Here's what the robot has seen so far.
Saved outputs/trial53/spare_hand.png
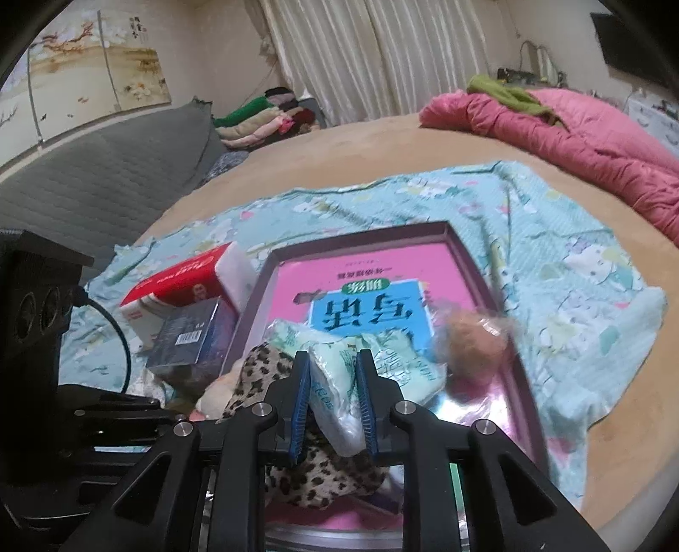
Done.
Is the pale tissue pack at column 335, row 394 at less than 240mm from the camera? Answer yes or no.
Yes
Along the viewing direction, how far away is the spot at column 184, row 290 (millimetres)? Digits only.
234
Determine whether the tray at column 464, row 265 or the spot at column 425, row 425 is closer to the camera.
spot at column 425, row 425
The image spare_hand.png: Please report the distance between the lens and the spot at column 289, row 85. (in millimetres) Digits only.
1999
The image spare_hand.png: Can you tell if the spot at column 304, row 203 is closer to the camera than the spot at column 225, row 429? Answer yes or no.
No
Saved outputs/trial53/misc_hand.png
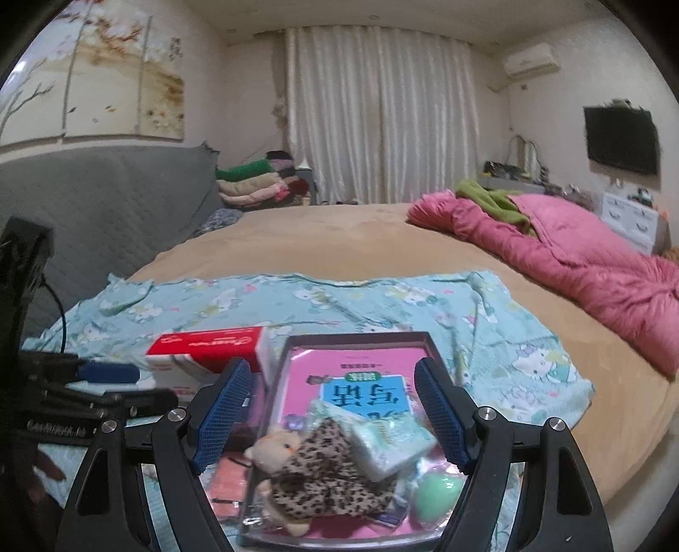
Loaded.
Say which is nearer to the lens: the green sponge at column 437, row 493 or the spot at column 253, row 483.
green sponge at column 437, row 493
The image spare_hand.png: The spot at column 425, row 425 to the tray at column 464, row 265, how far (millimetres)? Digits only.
215
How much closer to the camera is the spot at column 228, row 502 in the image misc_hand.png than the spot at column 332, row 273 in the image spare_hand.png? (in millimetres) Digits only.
127
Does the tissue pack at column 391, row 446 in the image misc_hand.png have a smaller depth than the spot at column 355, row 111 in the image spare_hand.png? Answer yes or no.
Yes
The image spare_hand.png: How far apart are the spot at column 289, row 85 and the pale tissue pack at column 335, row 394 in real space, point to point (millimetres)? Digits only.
2857
